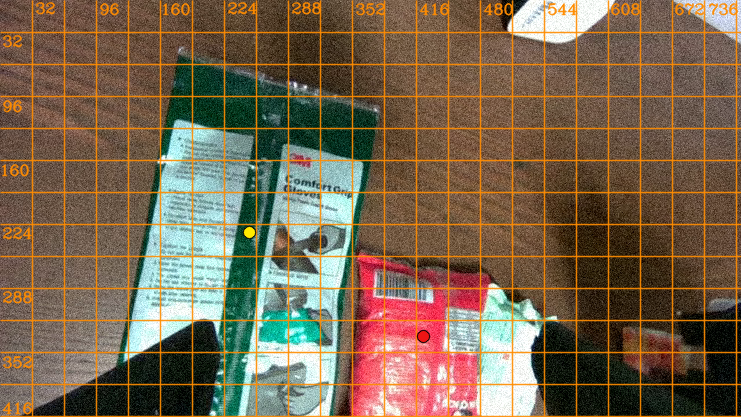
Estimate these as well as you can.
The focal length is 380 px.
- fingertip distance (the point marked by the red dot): 177 millimetres.
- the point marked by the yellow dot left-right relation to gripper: Left.
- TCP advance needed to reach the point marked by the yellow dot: 142 millimetres.
